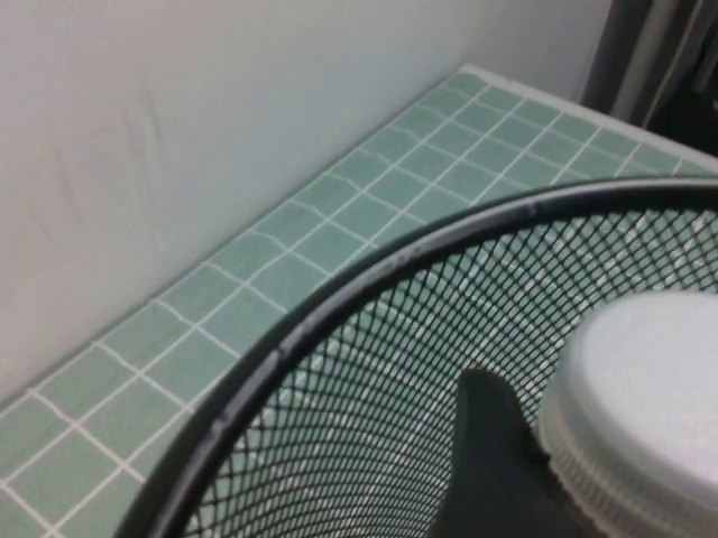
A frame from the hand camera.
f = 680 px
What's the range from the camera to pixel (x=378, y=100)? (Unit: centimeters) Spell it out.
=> Sixty centimetres.
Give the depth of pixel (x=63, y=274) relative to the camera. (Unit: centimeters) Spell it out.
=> Forty-one centimetres.
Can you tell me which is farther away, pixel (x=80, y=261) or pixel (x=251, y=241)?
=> Pixel (x=251, y=241).
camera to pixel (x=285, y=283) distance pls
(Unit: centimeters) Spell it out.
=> Forty-seven centimetres.
